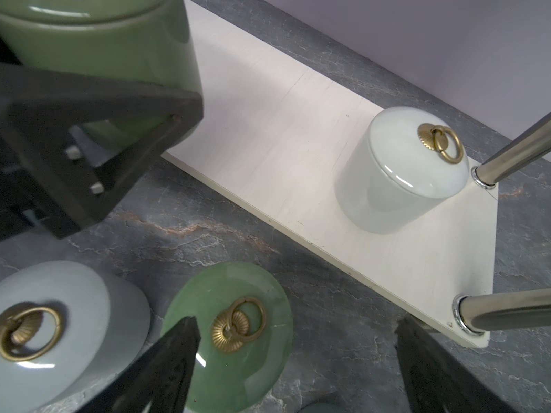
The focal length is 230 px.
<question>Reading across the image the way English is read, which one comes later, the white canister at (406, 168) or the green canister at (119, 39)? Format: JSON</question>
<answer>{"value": "the white canister"}</answer>
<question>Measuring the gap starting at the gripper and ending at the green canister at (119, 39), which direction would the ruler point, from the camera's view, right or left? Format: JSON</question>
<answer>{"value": "left"}</answer>
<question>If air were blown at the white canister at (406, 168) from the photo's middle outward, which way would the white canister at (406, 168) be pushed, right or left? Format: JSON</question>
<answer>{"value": "right"}</answer>
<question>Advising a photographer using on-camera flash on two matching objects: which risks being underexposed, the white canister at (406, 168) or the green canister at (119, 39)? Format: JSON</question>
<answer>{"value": "the white canister"}</answer>
